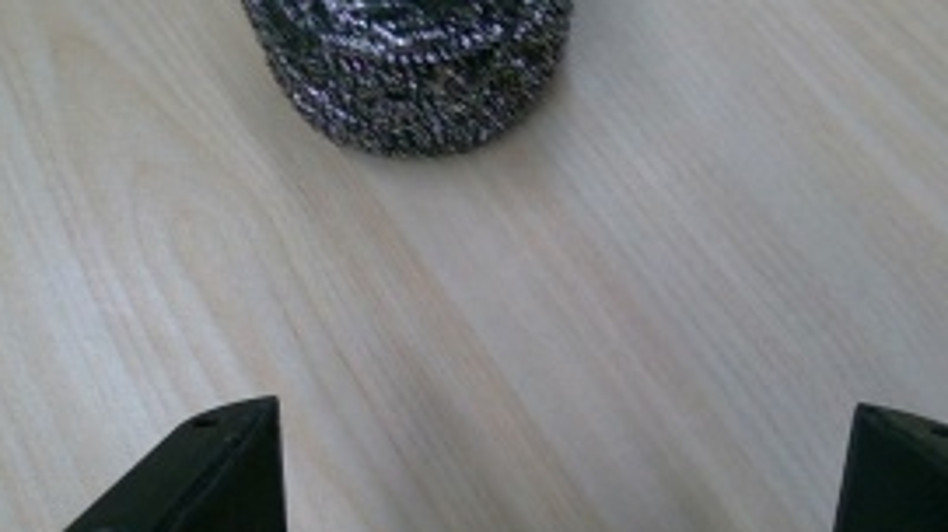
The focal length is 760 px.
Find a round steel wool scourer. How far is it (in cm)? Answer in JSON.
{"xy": [411, 47], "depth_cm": 11.4}
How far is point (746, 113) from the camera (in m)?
0.14
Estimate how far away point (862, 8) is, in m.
0.15
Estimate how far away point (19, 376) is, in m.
0.15
